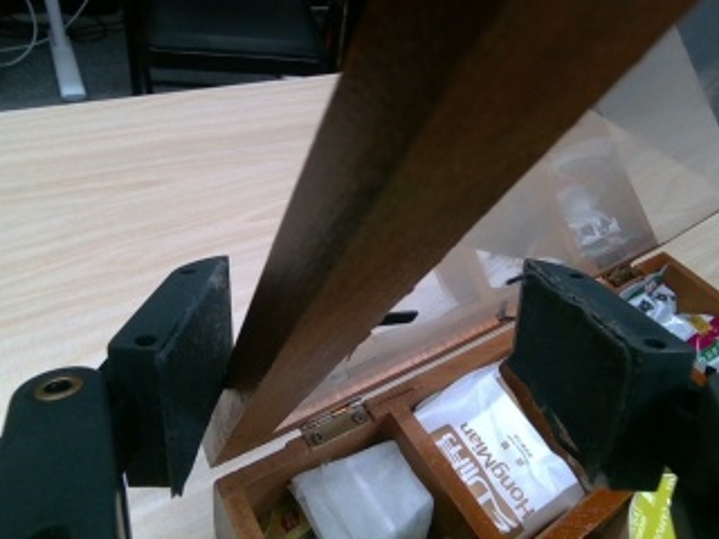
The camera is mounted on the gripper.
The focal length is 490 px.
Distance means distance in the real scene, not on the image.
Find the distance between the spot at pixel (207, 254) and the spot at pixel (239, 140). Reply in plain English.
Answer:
About 4.9 inches.
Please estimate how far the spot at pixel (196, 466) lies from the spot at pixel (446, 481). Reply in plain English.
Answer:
About 3.9 inches.
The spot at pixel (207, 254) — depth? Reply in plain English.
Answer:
Estimated at 10.7 inches.
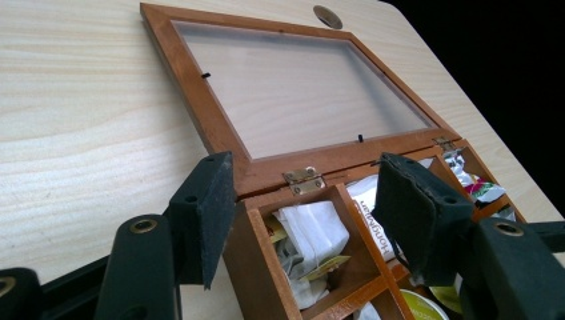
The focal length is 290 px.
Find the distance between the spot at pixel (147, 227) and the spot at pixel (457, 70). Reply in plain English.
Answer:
About 31.3 inches.
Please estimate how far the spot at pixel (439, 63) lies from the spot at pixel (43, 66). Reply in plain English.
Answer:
About 22.5 inches.
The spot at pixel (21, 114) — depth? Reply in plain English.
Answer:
Estimated at 6.4 inches.
